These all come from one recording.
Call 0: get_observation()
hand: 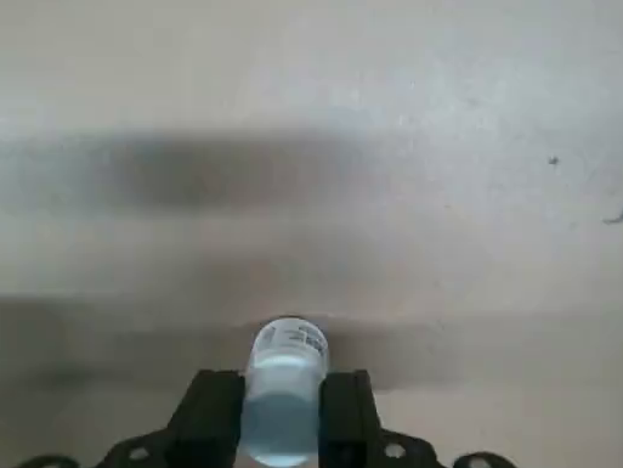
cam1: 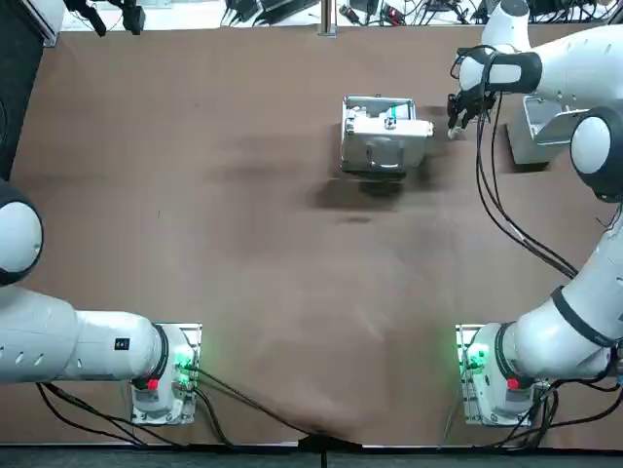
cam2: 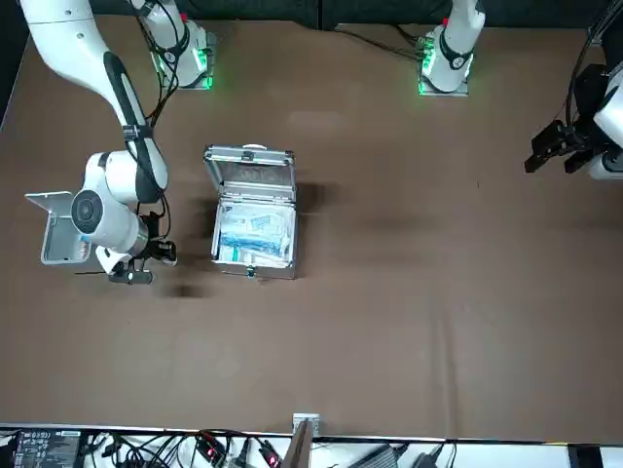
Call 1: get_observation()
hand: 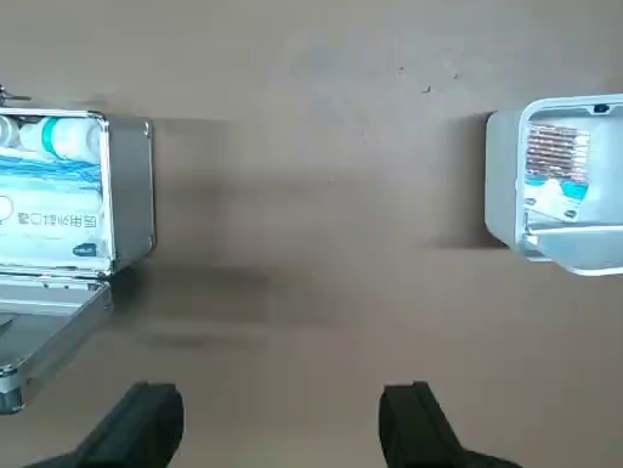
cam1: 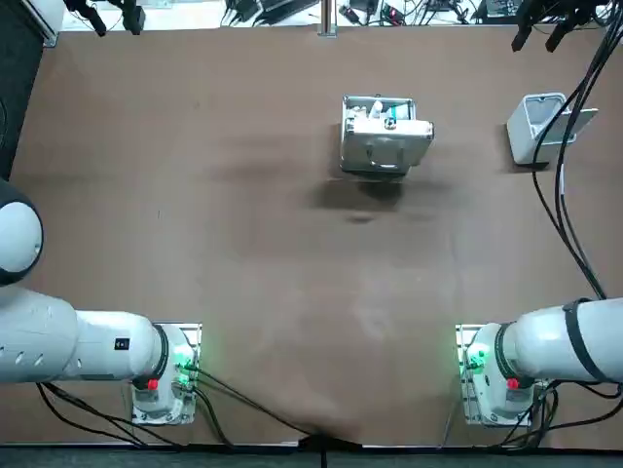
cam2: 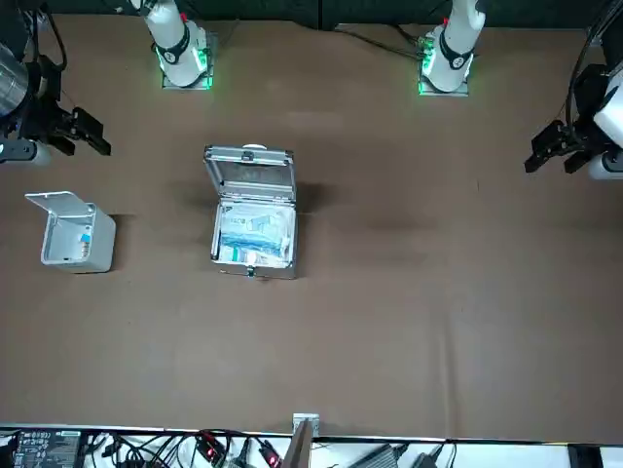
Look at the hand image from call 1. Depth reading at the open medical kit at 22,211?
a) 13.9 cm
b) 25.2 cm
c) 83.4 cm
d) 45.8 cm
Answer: d)
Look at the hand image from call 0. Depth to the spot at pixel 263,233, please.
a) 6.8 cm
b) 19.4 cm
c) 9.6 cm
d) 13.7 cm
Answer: b)
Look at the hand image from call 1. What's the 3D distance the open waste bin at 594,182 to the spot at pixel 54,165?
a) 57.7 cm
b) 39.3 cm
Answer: a)
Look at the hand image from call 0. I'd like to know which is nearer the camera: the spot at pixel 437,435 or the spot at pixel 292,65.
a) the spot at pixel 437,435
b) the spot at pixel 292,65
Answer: b)
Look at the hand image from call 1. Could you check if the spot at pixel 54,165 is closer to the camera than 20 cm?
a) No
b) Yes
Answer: a)
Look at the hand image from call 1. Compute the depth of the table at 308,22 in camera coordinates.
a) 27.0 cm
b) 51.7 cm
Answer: b)
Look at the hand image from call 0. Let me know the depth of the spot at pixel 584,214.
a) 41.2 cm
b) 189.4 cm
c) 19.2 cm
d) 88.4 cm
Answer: c)
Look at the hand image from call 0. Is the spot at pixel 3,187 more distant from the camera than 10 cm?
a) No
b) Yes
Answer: b)
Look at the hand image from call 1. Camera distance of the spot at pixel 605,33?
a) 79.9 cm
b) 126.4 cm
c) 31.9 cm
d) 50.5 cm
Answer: d)
